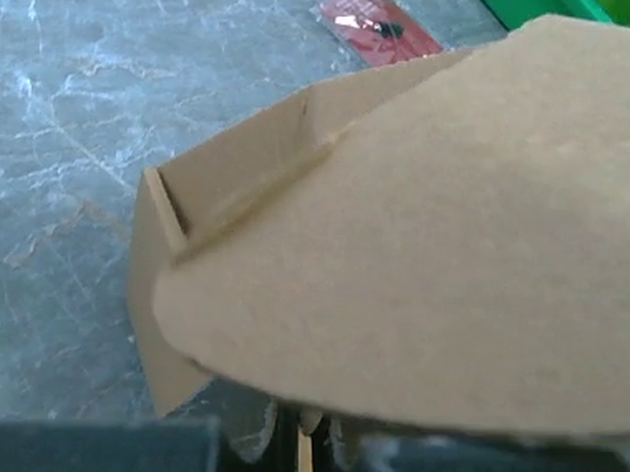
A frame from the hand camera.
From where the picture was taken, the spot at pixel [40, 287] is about 9.7 inches away.
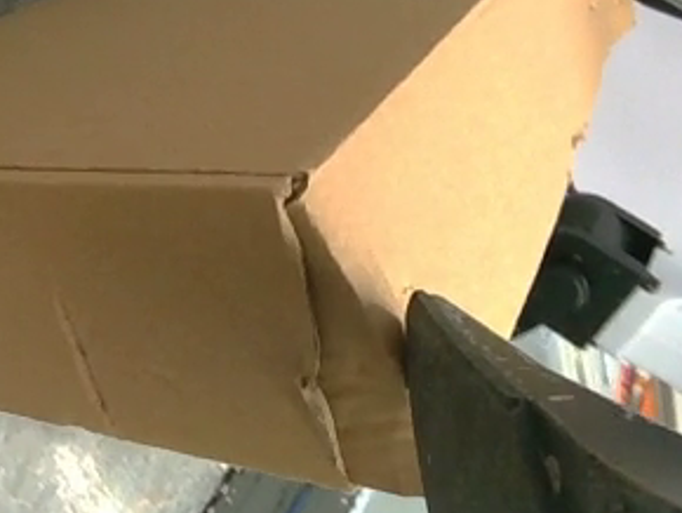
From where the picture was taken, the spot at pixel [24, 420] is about 13.1 inches away.
